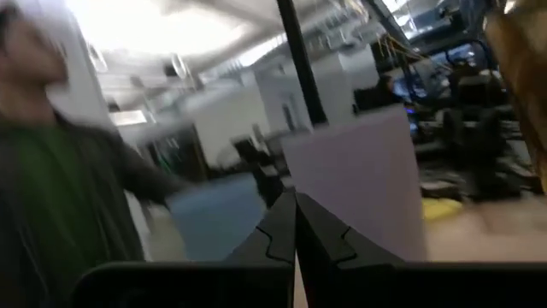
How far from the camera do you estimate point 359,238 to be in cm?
7.0

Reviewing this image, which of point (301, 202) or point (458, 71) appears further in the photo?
point (458, 71)

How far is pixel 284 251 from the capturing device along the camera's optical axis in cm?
6.3

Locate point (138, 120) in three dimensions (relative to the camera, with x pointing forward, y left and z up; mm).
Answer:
(4411, 2153, 576)

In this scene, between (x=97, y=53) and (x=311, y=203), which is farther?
(x=97, y=53)

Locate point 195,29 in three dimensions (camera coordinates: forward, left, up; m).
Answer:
(3.809, 1.083, 1.747)

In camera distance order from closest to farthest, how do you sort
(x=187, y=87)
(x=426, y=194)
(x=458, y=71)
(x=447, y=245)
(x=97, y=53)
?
(x=447, y=245) < (x=458, y=71) < (x=426, y=194) < (x=97, y=53) < (x=187, y=87)

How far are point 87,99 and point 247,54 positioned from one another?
268.7 centimetres

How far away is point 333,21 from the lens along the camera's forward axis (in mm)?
4707

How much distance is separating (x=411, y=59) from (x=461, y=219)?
4.576 m

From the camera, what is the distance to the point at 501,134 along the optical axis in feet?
1.677

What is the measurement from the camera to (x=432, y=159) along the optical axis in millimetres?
1066

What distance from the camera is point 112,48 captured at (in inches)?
141.75

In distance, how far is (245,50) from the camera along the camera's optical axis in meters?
4.530

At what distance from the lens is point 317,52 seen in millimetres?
4893

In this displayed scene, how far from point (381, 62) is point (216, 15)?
2.758 metres

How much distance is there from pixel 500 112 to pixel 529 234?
214mm
